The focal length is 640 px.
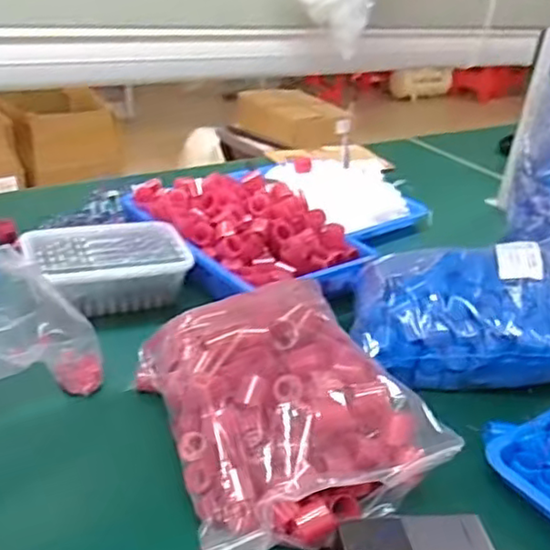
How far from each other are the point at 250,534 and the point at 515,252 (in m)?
0.501

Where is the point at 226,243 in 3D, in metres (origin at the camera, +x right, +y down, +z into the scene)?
(-0.068, -0.042, 0.945)

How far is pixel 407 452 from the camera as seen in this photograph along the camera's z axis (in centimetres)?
58.5

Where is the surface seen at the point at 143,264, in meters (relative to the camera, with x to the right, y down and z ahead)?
(-0.176, -0.011, 0.881)

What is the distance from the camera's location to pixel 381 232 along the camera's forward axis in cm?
130.6

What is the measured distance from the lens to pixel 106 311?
35.03 inches

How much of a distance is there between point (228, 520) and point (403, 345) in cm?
34.4

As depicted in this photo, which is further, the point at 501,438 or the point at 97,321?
the point at 97,321

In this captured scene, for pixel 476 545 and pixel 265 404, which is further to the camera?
pixel 265 404

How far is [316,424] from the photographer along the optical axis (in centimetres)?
56.1

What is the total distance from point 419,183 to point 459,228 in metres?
0.274

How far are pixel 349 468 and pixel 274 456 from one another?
69mm

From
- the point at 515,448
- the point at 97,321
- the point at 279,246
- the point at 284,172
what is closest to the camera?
the point at 515,448

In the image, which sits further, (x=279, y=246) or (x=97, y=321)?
(x=279, y=246)

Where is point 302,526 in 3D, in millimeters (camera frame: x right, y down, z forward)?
(23, 212, 512)

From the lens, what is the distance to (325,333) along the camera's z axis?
0.664 meters

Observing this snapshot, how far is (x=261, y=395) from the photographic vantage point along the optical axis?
585mm

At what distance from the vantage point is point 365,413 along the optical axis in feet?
1.942

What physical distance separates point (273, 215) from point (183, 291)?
0.616 feet

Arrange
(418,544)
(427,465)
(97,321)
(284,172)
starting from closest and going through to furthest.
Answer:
(418,544) → (427,465) → (97,321) → (284,172)

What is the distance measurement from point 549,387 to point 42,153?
233.6 cm

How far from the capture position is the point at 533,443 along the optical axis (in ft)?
2.181

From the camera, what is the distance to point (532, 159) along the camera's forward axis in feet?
3.353
